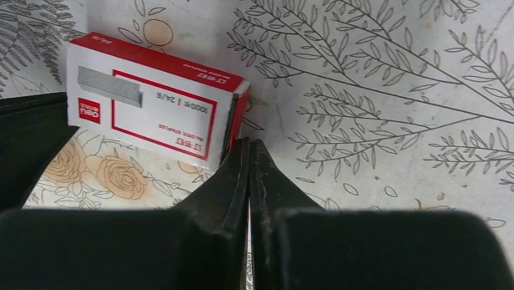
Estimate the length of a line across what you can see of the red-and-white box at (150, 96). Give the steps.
Actual size ≈ 3.9 cm
Edge pixels: (136, 144), (164, 53)
Size in the image = √((164 − 136)² + (144 − 53)²) = 95 px
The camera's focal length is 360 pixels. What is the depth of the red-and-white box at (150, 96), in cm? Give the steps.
Depth = focal length × actual size ÷ size in the image = 360 × 3.9 ÷ 95 = 14.8 cm
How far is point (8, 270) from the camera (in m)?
0.03
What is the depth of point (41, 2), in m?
0.15
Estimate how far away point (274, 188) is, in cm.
9.2
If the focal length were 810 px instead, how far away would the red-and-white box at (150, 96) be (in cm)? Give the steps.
Depth = focal length × actual size ÷ size in the image = 810 × 3.9 ÷ 95 = 33.3 cm
